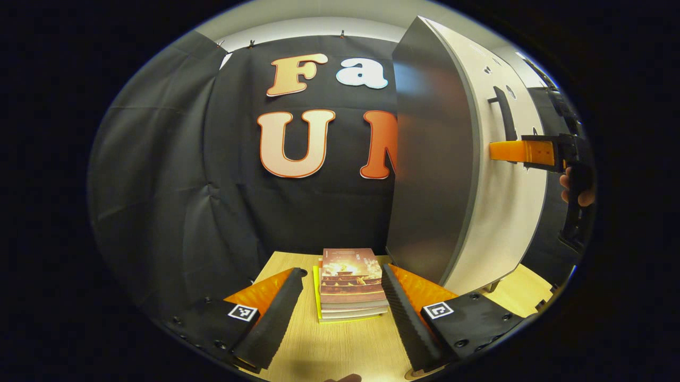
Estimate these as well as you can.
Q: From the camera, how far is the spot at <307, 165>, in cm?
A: 67
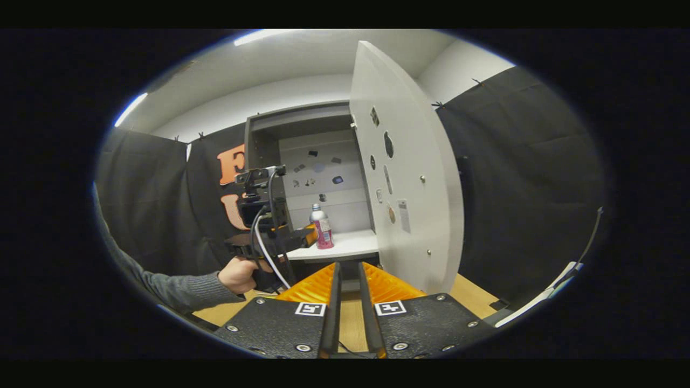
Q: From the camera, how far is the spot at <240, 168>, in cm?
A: 74
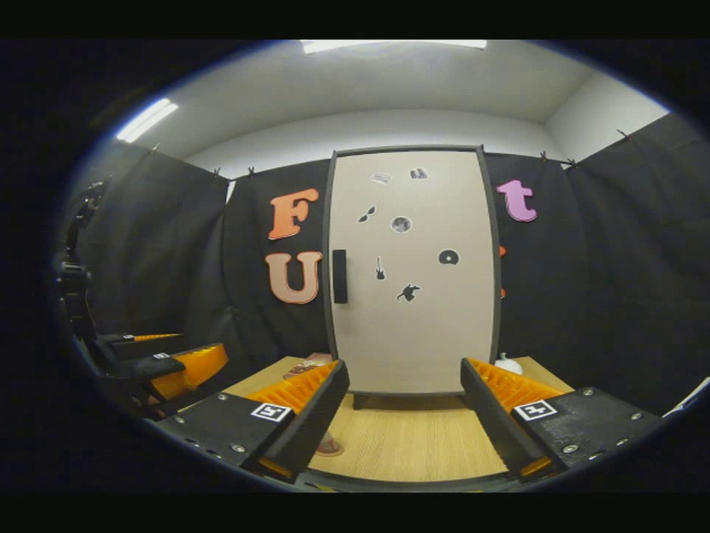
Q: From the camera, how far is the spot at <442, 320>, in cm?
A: 36
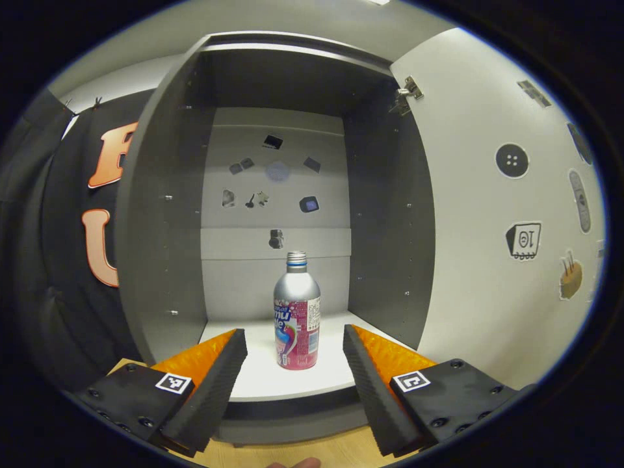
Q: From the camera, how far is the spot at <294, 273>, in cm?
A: 27
